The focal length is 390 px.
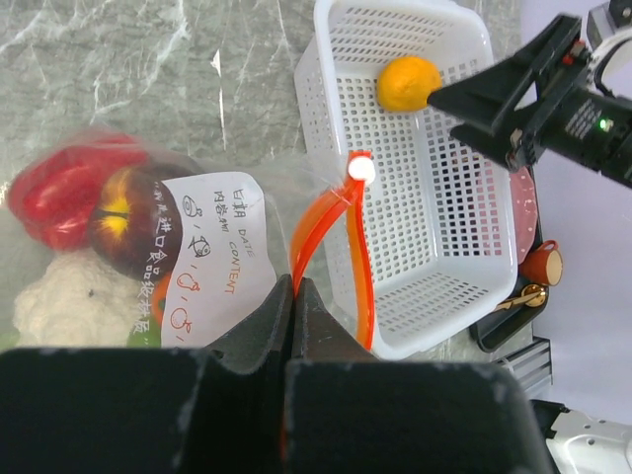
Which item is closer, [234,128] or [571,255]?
[234,128]

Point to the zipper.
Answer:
(314, 222)

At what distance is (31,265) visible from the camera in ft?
0.957

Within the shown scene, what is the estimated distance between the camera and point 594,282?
2.270ft

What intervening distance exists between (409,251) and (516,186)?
0.287 metres

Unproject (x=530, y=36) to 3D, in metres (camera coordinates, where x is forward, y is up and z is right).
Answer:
(0.732, 0.390, 0.414)

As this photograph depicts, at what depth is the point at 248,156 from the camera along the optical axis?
0.396 meters

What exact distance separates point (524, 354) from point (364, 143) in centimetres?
52.8

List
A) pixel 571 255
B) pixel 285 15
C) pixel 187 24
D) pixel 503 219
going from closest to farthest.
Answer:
pixel 187 24 < pixel 285 15 < pixel 503 219 < pixel 571 255

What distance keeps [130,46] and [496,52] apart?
60.1 cm

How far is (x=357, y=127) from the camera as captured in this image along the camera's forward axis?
475 millimetres

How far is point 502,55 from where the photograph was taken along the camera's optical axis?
0.675m

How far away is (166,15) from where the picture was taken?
349 mm

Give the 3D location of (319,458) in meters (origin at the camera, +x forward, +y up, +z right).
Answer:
(0.028, -0.016, 0.000)

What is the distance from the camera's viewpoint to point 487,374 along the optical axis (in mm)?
33

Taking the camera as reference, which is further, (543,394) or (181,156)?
(543,394)

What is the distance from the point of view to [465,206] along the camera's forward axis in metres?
0.514

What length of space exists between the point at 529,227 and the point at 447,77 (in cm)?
34.0
